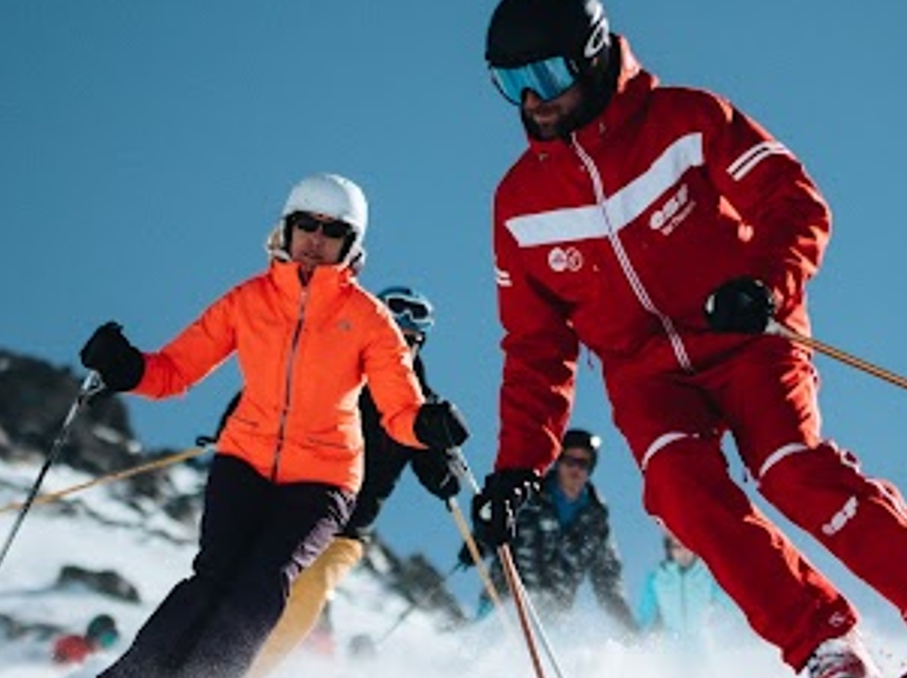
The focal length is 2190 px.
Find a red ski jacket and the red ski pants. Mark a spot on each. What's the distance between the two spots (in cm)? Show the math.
Red ski jacket: pixel (640, 245), depth ≈ 447.1 cm
Red ski pants: pixel (790, 489), depth ≈ 426.4 cm
Difference across the image ≈ 58.1 cm
Depth difference = 447.1 − 426.4 = 20.7 cm
Total distance = √(difference across the image² + depth difference²) = √(58.1² + 20.7²) = 61.7 cm
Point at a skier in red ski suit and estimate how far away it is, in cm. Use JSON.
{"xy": [691, 342], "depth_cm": 445.9}
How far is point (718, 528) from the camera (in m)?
4.253
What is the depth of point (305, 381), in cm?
543.2
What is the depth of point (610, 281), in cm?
451.3
